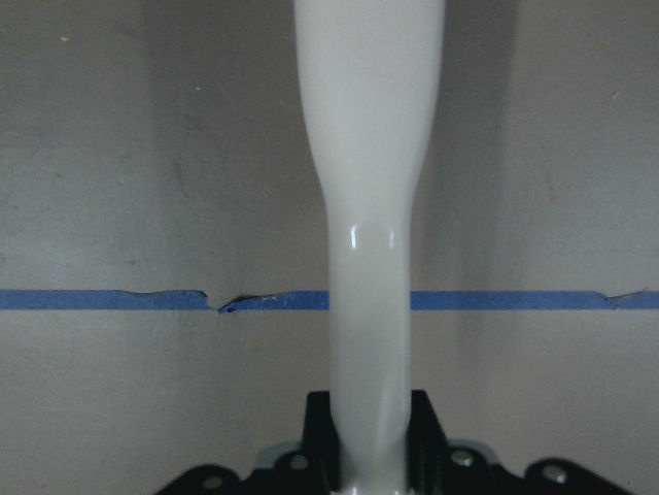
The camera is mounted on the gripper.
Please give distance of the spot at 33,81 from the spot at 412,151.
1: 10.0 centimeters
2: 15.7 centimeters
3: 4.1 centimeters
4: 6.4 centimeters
2
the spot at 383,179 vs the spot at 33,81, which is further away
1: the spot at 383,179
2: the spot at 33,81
2
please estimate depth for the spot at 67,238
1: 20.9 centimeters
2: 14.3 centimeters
1
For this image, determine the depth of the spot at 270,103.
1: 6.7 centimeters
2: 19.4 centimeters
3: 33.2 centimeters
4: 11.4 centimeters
2
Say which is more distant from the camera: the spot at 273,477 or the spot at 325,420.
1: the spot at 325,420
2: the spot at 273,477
1
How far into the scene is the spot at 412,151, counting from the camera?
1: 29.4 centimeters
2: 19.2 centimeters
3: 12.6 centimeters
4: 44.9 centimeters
3
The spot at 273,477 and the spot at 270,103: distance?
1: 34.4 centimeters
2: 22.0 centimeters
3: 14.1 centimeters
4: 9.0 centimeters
3
